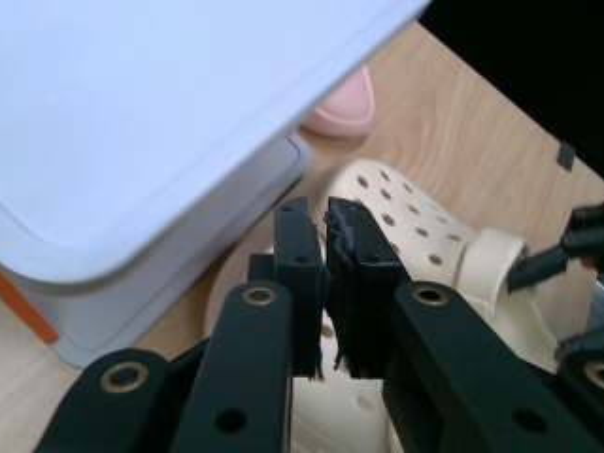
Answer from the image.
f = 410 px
distance from camera to the spot at pixel (x=165, y=29)?
A. 7.1cm
B. 13.9cm
C. 27.2cm
-> B
Find the distance between the spot at pixel (x=353, y=34) and the white box located at (x=67, y=114).
A. 12.0cm
B. 7.1cm
-> A
When you look at this photo, can you tell me which of the two, the spot at pixel (x=153, y=246) or the spot at pixel (x=601, y=80), is positioned farther away from the camera that took it?
A. the spot at pixel (x=601, y=80)
B. the spot at pixel (x=153, y=246)
-> A
Give me the range from the camera to the white box located at (x=67, y=114).
A. 7.4cm
B. 17.1cm
C. 26.1cm
D. 11.3cm
-> D
